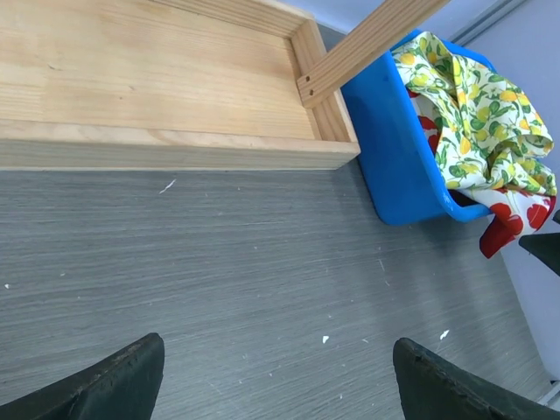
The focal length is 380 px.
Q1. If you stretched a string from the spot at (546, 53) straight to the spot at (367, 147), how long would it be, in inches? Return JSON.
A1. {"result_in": 18.9}

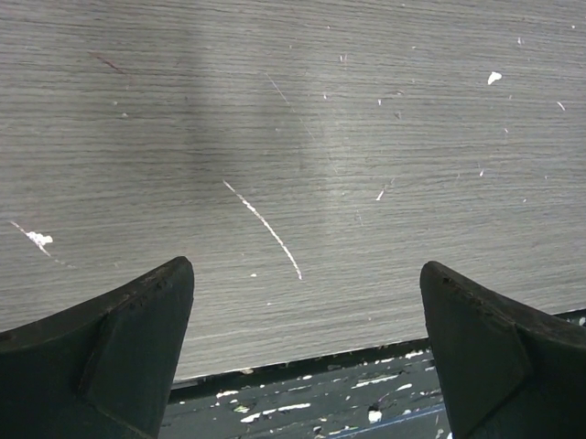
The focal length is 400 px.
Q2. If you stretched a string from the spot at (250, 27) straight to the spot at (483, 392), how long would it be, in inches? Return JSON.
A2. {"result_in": 7.5}

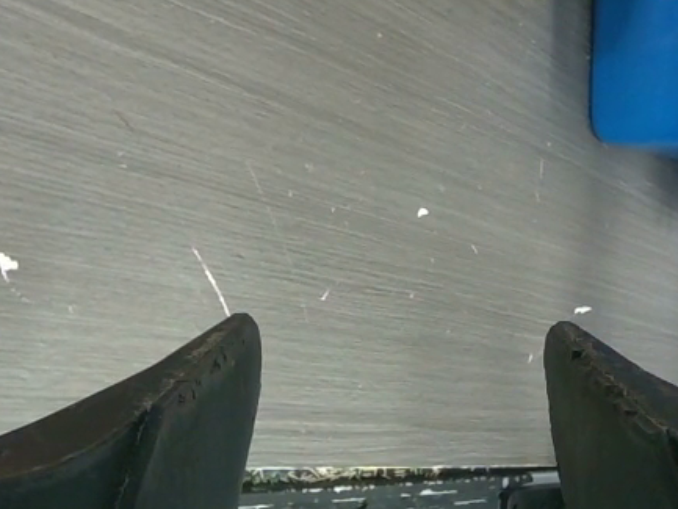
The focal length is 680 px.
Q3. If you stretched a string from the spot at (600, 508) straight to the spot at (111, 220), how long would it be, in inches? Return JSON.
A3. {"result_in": 12.7}

